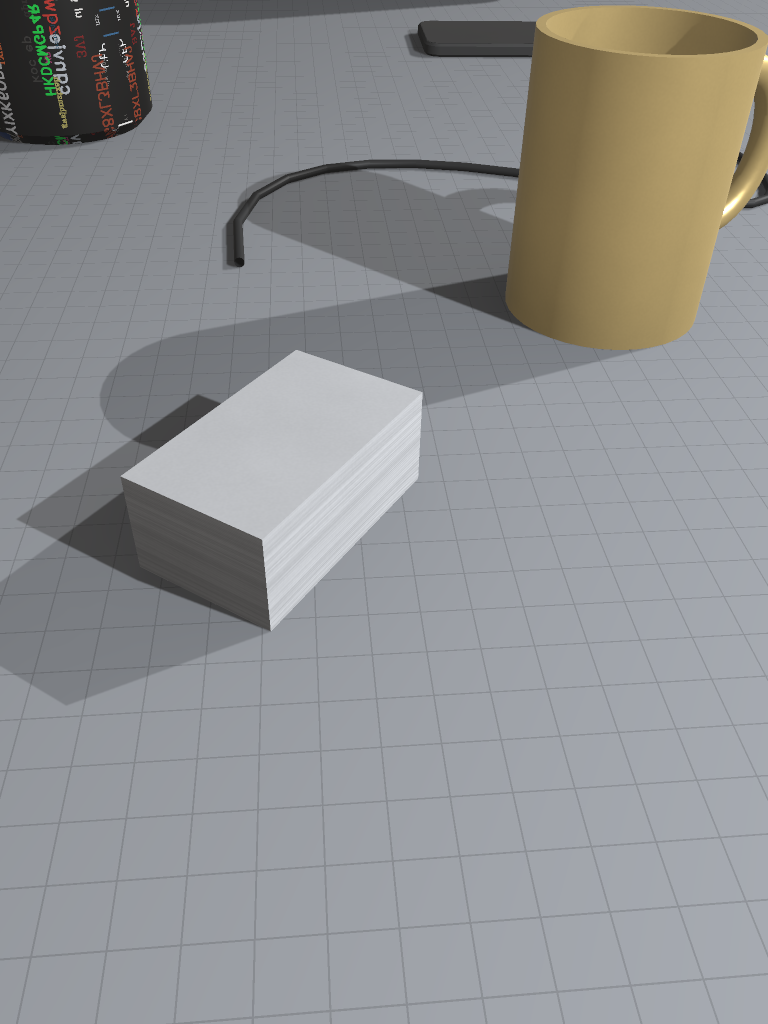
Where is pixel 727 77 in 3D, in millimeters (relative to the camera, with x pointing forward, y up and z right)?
(249, 121, 95)

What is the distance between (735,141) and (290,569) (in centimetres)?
18.9

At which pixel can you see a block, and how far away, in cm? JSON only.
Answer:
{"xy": [274, 485], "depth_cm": 19.6}

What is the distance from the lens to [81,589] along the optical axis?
0.21 metres

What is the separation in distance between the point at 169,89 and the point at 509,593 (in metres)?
0.44

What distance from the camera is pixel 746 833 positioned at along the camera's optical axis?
164 millimetres

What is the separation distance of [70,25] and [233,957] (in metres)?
0.42

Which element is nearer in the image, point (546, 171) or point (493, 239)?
point (546, 171)

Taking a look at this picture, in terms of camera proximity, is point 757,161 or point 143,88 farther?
point 143,88

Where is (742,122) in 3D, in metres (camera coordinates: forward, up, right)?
(0.266, 0.116, 0.106)

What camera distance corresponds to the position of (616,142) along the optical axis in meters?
0.26

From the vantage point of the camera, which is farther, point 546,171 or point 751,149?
point 751,149

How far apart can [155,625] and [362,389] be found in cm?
7.7

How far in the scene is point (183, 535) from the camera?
0.648 ft

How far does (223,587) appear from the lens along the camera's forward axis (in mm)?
201

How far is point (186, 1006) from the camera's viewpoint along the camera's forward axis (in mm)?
140

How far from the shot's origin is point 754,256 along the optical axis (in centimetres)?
35.9

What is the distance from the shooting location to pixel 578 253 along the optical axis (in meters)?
0.28
